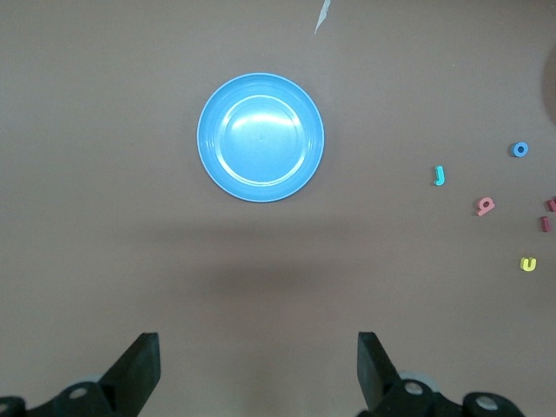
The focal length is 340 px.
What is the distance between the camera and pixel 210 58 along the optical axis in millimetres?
521

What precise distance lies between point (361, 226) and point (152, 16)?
0.470 metres

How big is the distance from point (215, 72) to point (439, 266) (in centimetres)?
50.5

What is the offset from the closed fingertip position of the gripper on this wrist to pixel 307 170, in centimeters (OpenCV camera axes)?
(5.3, -12.9, 38.1)

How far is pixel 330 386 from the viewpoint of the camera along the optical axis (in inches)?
24.90

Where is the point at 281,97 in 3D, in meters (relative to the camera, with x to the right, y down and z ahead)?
(0.002, -0.180, 0.529)

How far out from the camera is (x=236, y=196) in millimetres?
540

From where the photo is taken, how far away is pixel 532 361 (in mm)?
648

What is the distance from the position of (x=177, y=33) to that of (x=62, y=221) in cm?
35.7

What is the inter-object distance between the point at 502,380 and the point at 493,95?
535mm

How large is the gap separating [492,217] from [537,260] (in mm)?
125

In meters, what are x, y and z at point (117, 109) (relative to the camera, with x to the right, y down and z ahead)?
(-0.257, -0.163, 0.526)

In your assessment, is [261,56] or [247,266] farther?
[247,266]

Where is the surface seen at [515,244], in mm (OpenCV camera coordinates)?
(426, 58, 604)

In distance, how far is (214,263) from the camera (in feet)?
1.898

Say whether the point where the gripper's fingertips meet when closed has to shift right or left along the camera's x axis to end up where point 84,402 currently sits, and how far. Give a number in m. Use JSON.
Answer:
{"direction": "left", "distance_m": 0.048}

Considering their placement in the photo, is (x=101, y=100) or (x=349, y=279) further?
(x=349, y=279)

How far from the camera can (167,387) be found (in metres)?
0.615

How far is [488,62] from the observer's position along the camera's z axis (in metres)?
0.545

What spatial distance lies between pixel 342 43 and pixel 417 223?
324 mm

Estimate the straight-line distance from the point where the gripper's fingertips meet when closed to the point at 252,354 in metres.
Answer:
0.491

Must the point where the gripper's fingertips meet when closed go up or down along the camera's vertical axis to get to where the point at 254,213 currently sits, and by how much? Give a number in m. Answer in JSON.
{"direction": "up", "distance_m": 0.061}

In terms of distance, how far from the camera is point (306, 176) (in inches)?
21.44

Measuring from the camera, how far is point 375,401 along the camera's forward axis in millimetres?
122

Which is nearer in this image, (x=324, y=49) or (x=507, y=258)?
(x=324, y=49)
